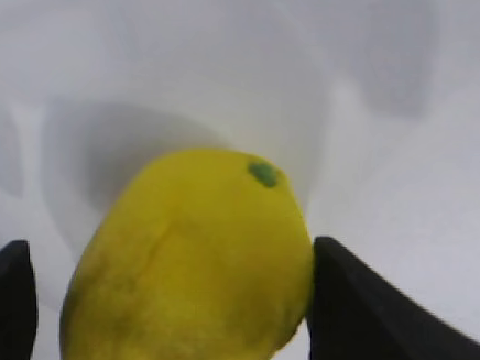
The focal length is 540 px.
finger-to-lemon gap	2.6cm
